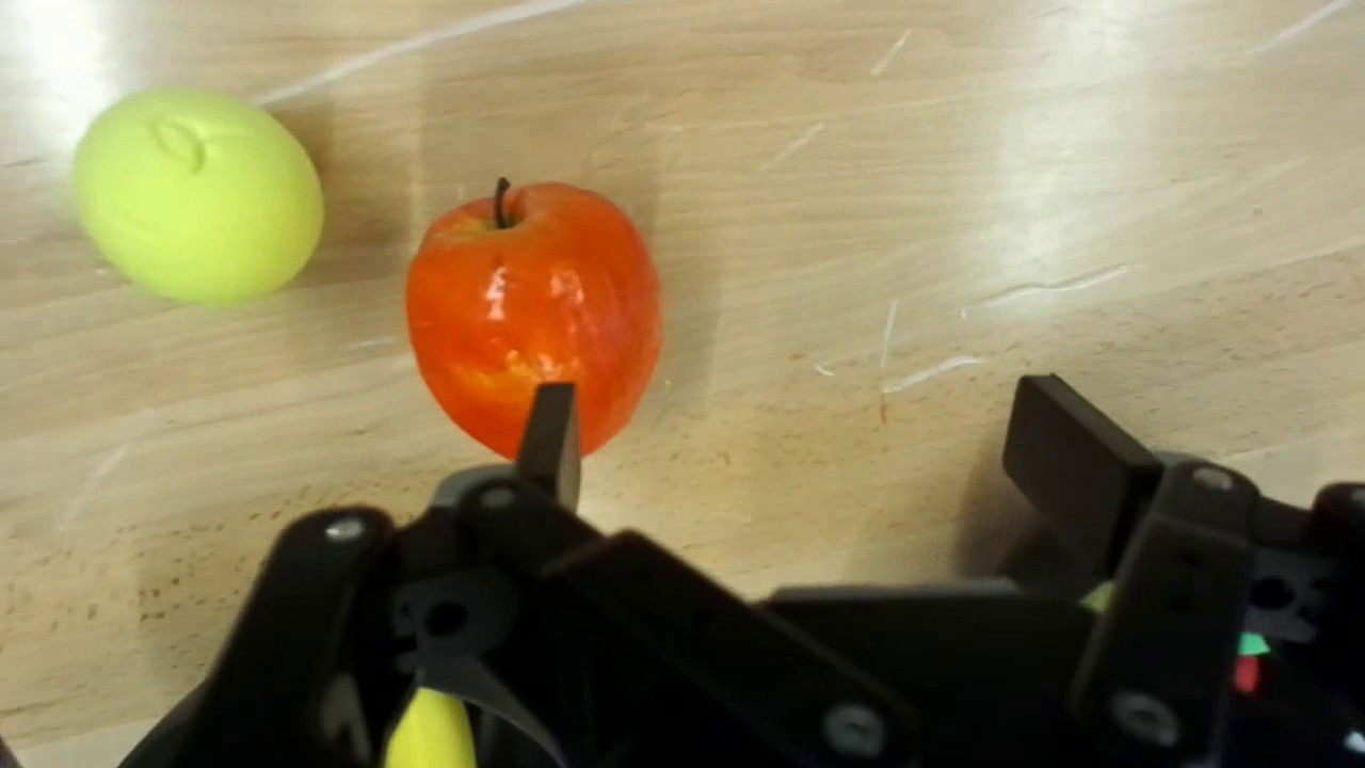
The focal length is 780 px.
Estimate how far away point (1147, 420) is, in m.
0.337
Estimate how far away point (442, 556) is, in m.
0.111
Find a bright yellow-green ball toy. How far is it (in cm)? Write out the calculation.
Position in the image: (196, 174)
Edges: (198, 90), (198, 302)
Apparent size = 302 - 90 = 212 px
Real size: about 5.7 cm
Distance = focal length * real size / apparent size = 780 * 5.7 / 212 = 21.0 cm
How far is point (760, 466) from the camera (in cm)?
31.8
